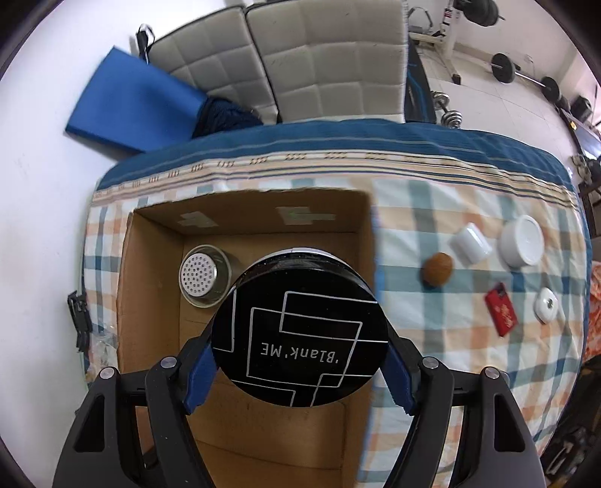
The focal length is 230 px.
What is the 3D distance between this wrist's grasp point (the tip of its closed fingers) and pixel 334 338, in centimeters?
4.7

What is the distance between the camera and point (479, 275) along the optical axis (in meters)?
0.232

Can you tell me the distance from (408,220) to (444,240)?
5.4 centimetres

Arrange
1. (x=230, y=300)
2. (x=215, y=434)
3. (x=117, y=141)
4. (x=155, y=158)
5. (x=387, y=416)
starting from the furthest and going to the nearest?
(x=117, y=141)
(x=155, y=158)
(x=215, y=434)
(x=387, y=416)
(x=230, y=300)

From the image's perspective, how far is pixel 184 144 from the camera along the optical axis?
354mm

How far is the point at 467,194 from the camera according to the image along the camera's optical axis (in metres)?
0.245

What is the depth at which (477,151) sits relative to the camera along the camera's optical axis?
239mm

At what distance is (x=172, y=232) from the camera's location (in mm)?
290

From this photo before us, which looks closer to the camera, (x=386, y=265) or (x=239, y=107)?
(x=386, y=265)

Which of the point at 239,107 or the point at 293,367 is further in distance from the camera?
the point at 239,107

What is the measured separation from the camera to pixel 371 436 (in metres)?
0.225

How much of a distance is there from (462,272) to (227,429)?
387 millimetres

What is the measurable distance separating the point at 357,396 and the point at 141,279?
0.893 feet

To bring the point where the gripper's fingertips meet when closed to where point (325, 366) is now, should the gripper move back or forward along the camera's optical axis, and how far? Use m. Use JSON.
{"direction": "back", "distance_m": 0.041}

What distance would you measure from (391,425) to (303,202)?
0.962 feet

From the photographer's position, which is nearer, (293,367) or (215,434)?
(293,367)

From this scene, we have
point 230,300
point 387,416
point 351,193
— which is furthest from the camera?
point 387,416

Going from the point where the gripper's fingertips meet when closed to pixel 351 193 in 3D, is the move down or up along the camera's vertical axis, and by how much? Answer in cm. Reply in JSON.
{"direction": "up", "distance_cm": 8.5}

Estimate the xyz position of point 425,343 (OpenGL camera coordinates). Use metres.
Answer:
(0.154, -0.107, -0.235)

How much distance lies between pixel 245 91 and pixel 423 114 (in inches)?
35.45

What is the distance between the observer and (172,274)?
28.8 centimetres

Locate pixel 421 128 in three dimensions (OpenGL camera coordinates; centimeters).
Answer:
(18.0, 18.5, -26.7)

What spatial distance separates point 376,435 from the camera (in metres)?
0.224

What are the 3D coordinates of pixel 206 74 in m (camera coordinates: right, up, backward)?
(-0.321, 0.628, -0.573)

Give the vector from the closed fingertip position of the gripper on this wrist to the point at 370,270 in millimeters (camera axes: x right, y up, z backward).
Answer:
(52, 25, -36)

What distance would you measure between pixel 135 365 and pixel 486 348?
1.464 feet

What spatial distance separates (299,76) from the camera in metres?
0.516
